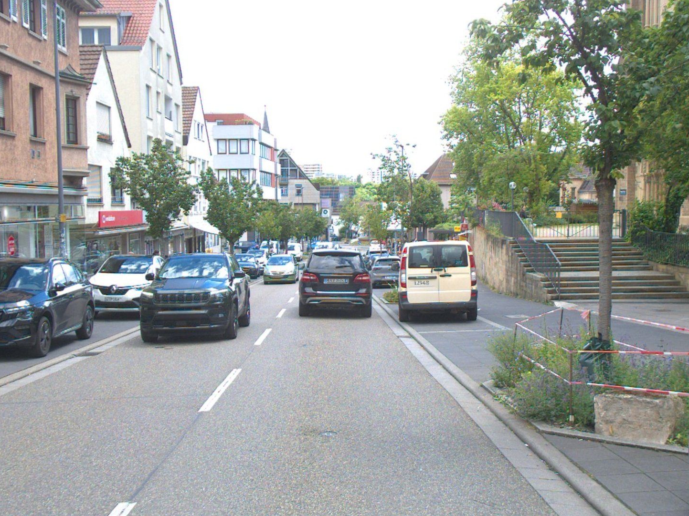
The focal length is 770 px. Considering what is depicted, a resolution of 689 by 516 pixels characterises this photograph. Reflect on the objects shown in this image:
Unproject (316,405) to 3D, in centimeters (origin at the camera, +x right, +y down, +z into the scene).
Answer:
(-29, 147, 809)

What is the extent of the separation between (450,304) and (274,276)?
24464 mm

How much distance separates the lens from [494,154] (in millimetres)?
49714

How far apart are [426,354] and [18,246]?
16.1 m

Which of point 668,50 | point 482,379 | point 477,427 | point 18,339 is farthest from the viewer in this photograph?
point 18,339

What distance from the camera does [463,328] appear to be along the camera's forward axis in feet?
53.8

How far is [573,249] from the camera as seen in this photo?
26788 millimetres

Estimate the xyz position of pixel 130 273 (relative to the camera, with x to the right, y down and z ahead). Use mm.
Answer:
(-5635, 383, 20296)

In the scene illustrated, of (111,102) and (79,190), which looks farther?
(111,102)

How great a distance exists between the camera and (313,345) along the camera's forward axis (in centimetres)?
1356

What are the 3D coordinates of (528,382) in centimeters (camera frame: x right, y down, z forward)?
(197, 127, 822)

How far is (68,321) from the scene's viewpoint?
13714 millimetres

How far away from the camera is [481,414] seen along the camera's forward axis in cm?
788

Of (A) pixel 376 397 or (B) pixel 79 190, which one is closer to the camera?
(A) pixel 376 397

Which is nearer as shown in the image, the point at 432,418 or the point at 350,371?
the point at 432,418

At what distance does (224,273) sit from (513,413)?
33.5 ft

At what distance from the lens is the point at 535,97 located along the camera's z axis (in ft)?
155

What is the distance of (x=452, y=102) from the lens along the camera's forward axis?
5608 centimetres

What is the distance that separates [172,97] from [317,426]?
1834 inches

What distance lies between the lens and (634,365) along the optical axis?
8.54 meters

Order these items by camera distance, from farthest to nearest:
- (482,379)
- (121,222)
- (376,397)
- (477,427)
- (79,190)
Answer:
1. (121,222)
2. (79,190)
3. (482,379)
4. (376,397)
5. (477,427)

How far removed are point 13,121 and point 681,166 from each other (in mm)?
19091

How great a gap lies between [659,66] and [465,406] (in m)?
3.80
